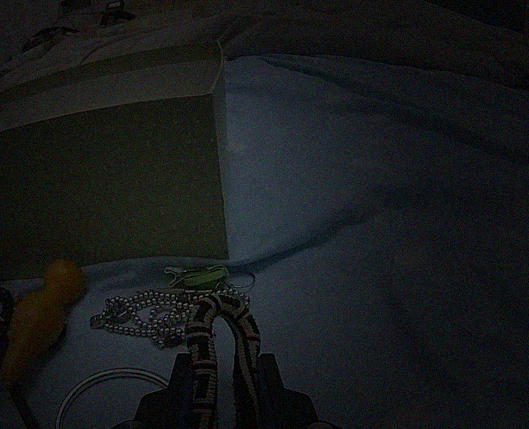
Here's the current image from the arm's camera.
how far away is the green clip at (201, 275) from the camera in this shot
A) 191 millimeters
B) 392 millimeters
A)
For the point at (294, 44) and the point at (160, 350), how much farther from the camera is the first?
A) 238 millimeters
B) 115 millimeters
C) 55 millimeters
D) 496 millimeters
D)
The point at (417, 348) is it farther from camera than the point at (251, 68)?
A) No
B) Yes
A)
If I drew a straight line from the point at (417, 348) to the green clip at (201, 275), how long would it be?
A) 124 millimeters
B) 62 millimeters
A)
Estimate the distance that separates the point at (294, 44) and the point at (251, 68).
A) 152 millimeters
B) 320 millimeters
A)
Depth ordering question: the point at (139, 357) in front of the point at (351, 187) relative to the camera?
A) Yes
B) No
A)
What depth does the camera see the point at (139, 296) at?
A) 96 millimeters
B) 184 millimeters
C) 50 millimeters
B)
